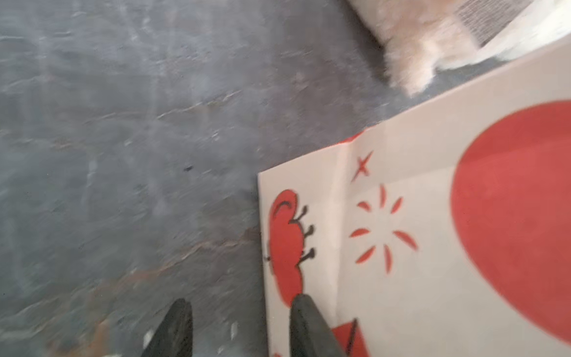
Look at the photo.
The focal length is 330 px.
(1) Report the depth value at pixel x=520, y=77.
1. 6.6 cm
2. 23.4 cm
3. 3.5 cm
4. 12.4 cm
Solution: 1
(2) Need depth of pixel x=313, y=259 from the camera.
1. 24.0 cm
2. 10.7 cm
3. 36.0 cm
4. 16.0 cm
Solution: 2
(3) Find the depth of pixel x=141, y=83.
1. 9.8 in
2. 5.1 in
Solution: 2
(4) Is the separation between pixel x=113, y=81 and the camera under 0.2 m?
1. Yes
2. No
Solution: 1
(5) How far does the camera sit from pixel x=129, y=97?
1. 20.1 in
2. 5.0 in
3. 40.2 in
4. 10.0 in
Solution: 2
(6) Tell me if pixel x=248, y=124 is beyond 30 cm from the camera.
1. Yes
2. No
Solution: 2
